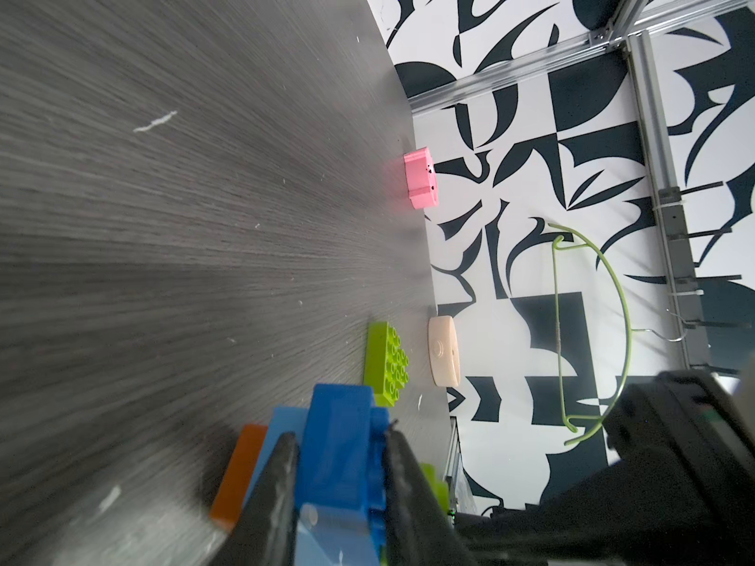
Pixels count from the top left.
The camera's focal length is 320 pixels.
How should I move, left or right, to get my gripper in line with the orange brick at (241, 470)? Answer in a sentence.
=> With respect to the fingers, the orange brick at (241, 470) is located on the left.
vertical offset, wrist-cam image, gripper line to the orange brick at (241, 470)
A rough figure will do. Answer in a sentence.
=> Relative to where the jaws point in the wrist view, the orange brick at (241, 470) is 29 millimeters down.
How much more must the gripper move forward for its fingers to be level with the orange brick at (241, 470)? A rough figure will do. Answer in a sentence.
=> Ignoring sideways offset, the orange brick at (241, 470) is ahead of the fingertips along the tool axis by 13 millimeters.
